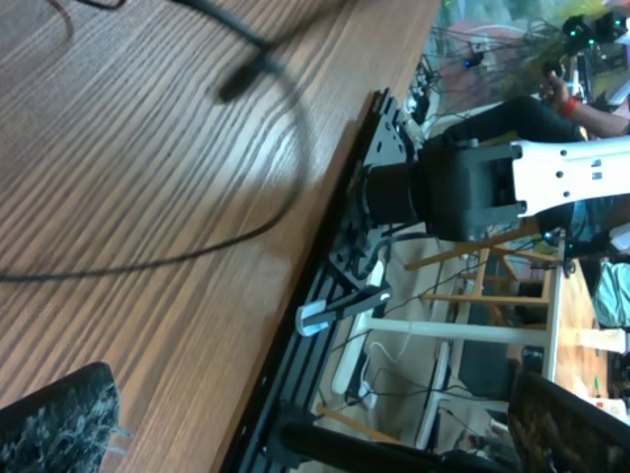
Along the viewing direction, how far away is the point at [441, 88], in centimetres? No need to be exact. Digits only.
240
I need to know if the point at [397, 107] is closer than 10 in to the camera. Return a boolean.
False
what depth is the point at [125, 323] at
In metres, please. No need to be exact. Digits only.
0.27
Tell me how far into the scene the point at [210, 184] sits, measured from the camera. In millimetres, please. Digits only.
327
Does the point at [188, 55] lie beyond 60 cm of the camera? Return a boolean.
False
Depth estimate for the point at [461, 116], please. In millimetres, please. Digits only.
2423
